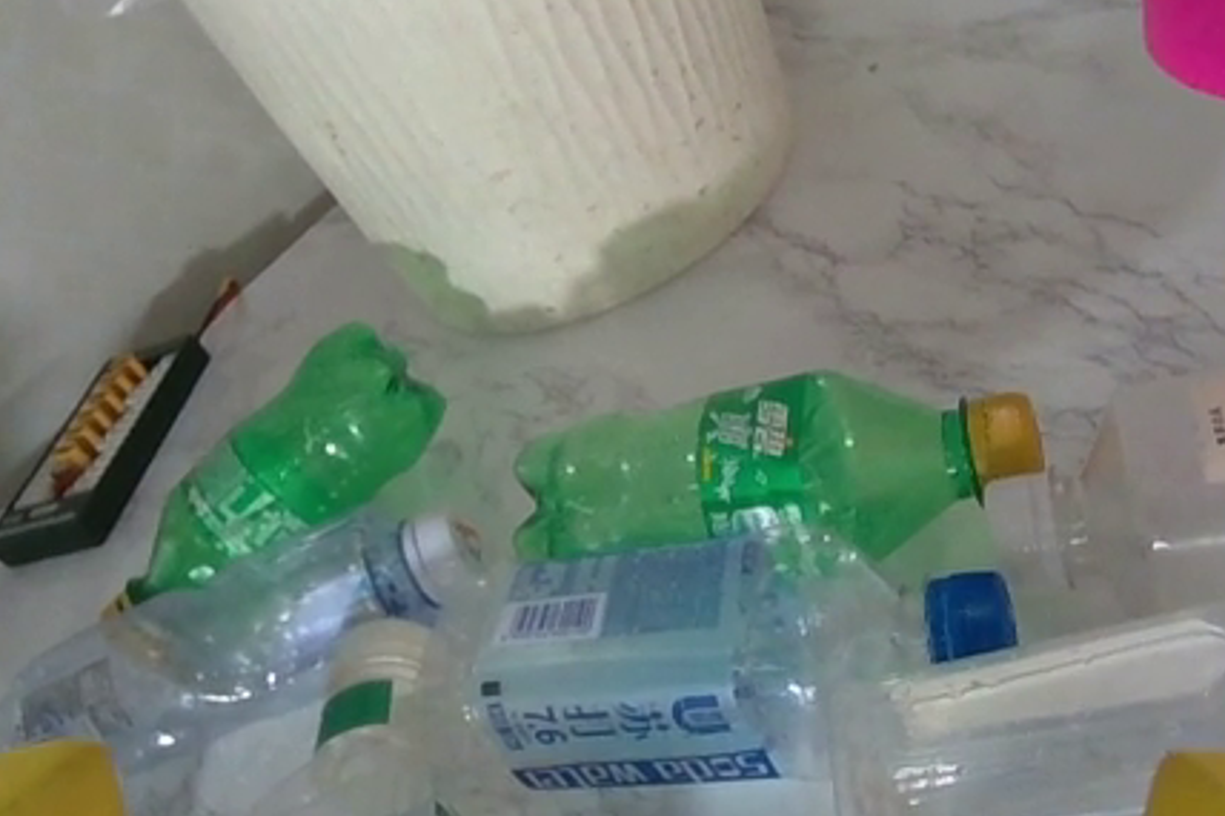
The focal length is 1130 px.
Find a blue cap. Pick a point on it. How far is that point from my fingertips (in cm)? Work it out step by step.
Where the fingertips would meet: pixel (633, 808), depth ≈ 9.3 cm
Blue cap: pixel (965, 605), depth ≈ 27.7 cm
Forward = object depth − fingertip depth = 27.7 − 9.3 = 18.4 cm
Right of the fingertips ≈ 8.3 cm
Down from the fingertips ≈ 2.1 cm
Total distance = √(forward² + right² + down²) = √(18.4² + 8.3² + 2.1²) = 20.3 cm
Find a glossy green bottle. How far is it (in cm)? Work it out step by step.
Position in the image: (828, 450)
Edges: (516, 463), (1040, 468)
Span in the image = √((1040 − 516)² + (468 − 463)²) = 524 px
Actual span ≈ 16.0 cm
Distance = focal length × actual span ÷ span in the image = 1130 × 16.0 ÷ 524 = 34.5 cm
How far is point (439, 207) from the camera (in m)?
0.478
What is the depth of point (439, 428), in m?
0.503
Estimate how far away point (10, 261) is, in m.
0.674
